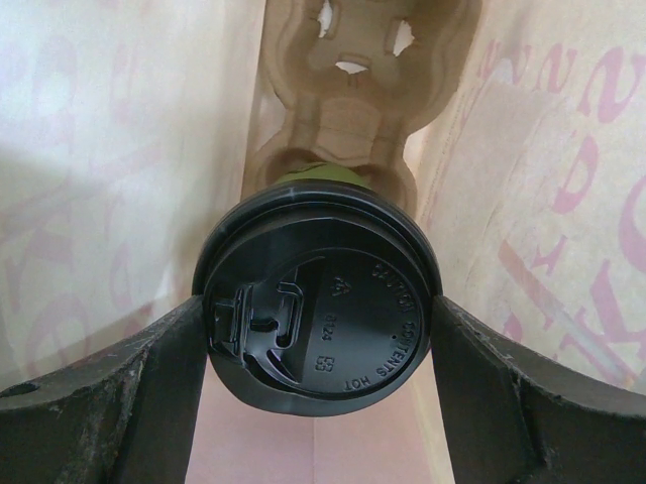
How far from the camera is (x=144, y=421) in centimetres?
9.1

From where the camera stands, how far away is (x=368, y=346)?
0.15m

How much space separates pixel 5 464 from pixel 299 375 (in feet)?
0.34

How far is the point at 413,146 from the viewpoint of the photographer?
0.801 feet

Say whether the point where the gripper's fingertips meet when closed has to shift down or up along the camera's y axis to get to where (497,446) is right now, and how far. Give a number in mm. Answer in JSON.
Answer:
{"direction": "down", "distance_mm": 20}

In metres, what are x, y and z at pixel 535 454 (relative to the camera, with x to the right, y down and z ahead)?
(0.036, 0.036, 0.071)

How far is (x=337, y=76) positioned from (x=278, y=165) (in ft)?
0.19

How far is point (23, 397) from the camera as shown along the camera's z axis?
0.220 ft

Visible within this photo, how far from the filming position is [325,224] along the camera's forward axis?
134 millimetres

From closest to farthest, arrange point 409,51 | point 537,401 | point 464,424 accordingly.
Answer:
point 537,401
point 464,424
point 409,51

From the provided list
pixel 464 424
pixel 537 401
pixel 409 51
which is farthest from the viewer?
pixel 409 51

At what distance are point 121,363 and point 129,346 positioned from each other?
1.1 cm

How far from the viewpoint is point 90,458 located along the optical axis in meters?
0.07

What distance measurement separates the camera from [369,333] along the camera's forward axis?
0.474 feet

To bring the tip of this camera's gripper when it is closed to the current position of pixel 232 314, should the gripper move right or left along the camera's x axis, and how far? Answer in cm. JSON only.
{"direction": "left", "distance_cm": 2.8}

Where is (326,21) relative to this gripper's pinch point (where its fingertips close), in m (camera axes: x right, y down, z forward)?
(0.002, -0.128, 0.062)

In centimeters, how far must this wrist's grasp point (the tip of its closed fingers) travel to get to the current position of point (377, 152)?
12.2

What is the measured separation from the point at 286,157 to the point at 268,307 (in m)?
0.12

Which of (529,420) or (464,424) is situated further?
(464,424)

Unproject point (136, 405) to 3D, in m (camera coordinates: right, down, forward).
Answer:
(-0.037, 0.032, 0.086)

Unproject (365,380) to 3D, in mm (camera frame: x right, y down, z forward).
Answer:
(15, 48, 149)

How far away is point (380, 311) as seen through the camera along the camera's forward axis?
5.59 inches

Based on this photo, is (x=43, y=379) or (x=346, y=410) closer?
(x=43, y=379)

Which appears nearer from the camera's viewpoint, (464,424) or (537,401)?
(537,401)

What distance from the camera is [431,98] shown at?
22.9cm

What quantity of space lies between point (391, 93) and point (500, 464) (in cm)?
19.0

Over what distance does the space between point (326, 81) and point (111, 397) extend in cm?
19.1
